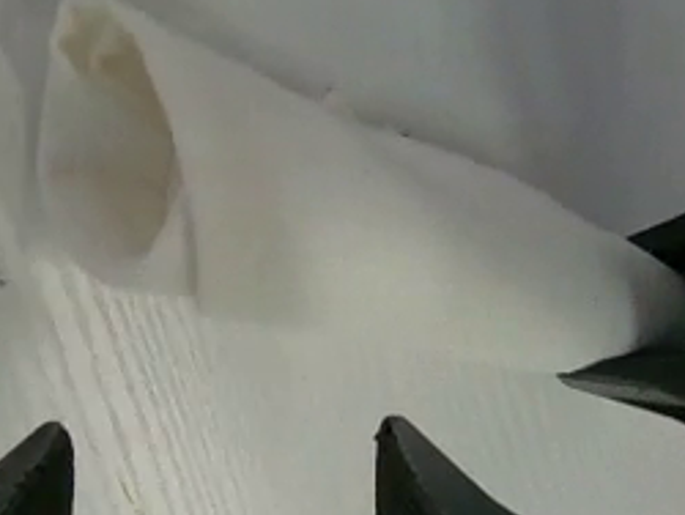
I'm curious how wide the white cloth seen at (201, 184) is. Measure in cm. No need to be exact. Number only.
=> 4
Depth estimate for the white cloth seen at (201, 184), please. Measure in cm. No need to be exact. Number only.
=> 21
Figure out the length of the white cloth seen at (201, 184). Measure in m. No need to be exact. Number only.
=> 0.13
